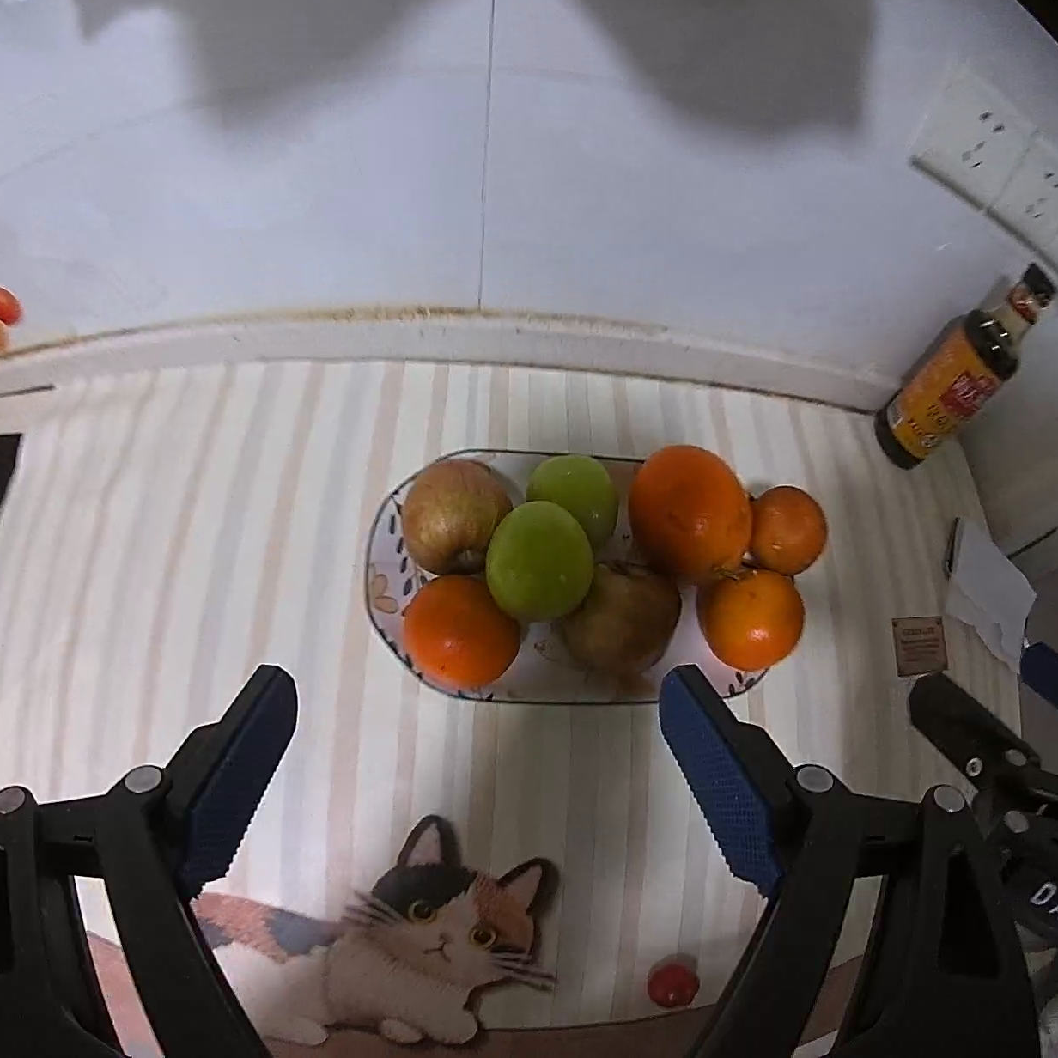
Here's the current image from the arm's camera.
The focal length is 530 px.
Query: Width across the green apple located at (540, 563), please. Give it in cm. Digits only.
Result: 5.3
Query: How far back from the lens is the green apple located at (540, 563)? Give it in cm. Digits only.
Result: 24.4
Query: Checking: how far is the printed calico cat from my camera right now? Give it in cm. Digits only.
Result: 24.0
